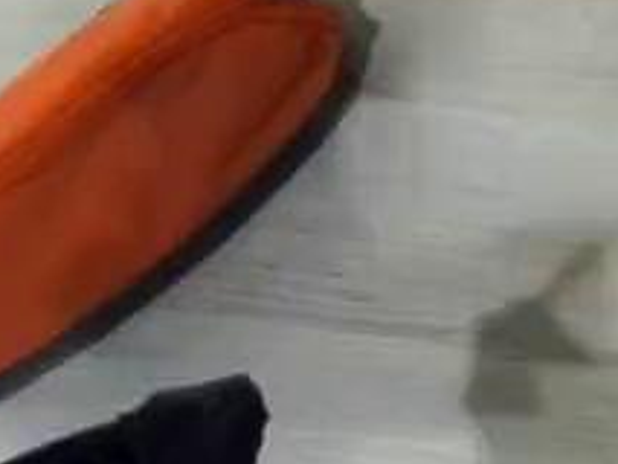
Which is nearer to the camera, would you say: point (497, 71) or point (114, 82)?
point (114, 82)
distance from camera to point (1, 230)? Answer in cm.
roughly 36.7 centimetres
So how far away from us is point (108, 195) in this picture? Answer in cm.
roughly 37.3 centimetres
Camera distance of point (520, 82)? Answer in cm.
roughly 39.6 centimetres
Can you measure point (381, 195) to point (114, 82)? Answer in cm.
roughly 11.3 centimetres
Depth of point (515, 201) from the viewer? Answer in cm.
roughly 39.5 centimetres
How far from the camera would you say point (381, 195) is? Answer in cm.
roughly 41.1 centimetres
